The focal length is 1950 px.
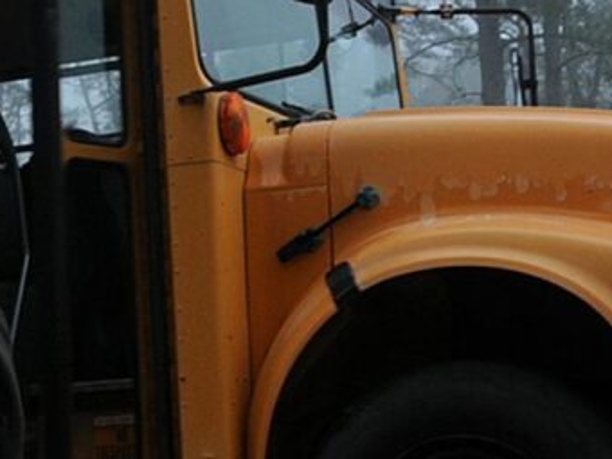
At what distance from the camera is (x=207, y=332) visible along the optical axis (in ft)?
17.3

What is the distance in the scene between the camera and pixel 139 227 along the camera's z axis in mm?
5470

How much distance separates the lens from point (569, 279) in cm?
495

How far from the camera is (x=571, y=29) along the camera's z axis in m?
22.1

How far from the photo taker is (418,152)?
534 centimetres

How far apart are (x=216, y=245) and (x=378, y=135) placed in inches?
21.2

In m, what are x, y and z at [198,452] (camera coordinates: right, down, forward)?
(-0.29, 0.60, 5.23)

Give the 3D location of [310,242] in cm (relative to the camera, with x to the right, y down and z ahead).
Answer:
(1, 3, 536)

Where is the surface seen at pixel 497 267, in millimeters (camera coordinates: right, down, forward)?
(473, 95, 4987)

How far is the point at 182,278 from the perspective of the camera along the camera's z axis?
5.30m

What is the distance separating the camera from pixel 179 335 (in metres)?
5.29

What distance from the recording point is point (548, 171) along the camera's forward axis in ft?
17.3

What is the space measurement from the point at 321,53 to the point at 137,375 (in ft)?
3.61

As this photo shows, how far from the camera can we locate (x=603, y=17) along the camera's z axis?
22603 mm

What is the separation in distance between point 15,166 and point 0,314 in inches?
33.5
